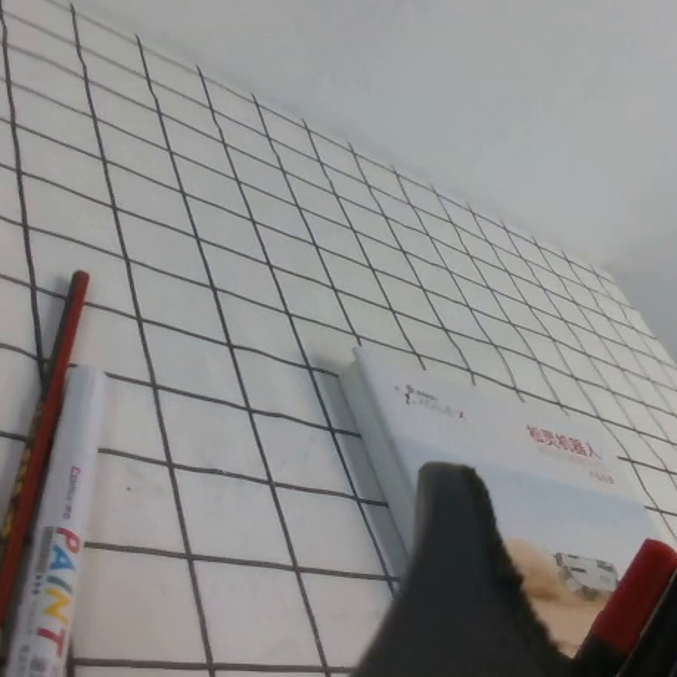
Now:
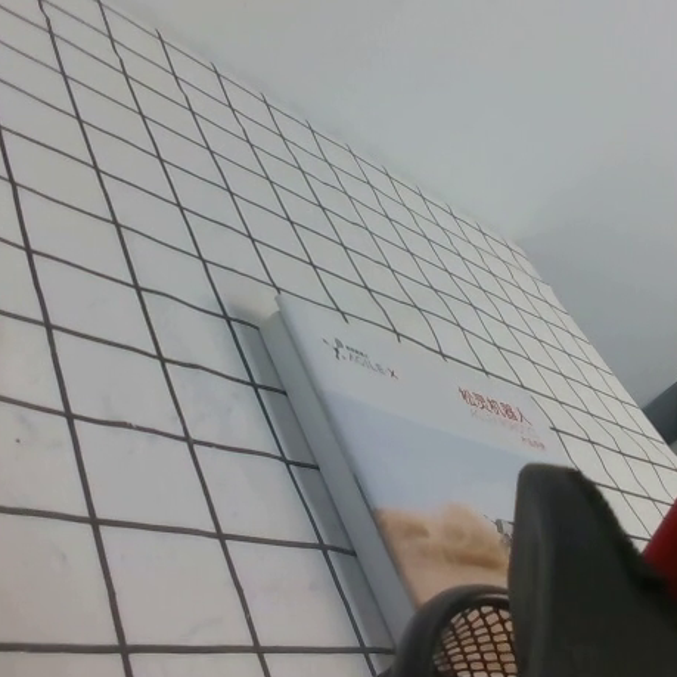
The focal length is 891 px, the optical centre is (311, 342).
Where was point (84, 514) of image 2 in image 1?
[181, 550]
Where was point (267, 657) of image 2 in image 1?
[333, 676]
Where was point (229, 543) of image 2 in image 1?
[304, 575]
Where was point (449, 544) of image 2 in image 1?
hidden
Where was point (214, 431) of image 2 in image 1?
[294, 474]
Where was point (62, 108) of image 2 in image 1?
[168, 184]
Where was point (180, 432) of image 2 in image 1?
[264, 477]
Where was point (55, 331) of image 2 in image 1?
[160, 390]
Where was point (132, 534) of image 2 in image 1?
[220, 568]
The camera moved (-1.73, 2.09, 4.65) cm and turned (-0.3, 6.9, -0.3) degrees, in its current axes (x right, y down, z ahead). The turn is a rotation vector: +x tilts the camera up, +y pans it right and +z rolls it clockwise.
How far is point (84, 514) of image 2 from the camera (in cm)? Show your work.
In image 1: (181, 550)
Lens distortion: small
Without the rotation = (181, 550) rotated by (0.3, -6.9, 0.3) degrees = (68, 549)
Shift in y = 549 - 514 = 35 px
Pixels from centre = 549 - 342 = 207 px
Depth = (focal length * move down - pixels from centre * move ahead) / shift = (891 * 2.09 - 207 * 4.65) / 35 = (1862.19 - 962.55) / 35 = 899.64 / 35 = 25.7 cm
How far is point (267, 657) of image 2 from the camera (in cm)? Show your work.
In image 1: (333, 676)
Lens distortion: small
Without the rotation = (333, 676) rotated by (0.3, -6.9, 0.3) degrees = (224, 672)
Shift in x = 224 - 267 = -43 px
Pixels from centre = 224 - 311 = -87 px
Depth = (focal length * move right - pixels from centre * move ahead) / shift = (891 * (-1.73) - (-87) * 4.65) / (-43) = (-1541.43 - (-404.55)) / (-43) = -1136.88 / (-43) = 26.4 cm
